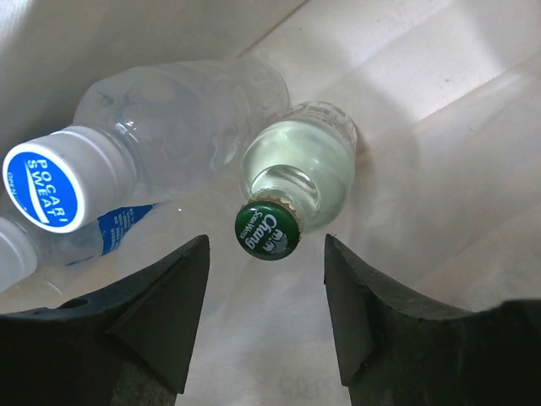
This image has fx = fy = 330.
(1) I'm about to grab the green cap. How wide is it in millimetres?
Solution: Looks like 27 mm.
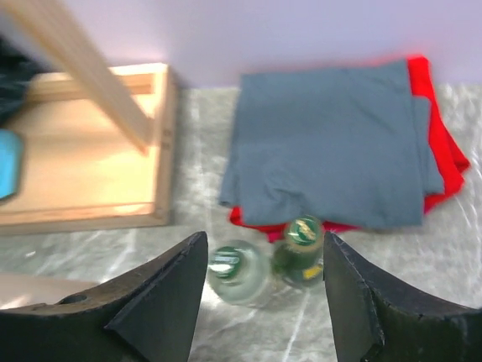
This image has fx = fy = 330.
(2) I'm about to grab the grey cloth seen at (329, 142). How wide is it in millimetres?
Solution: Looks like 264 mm.
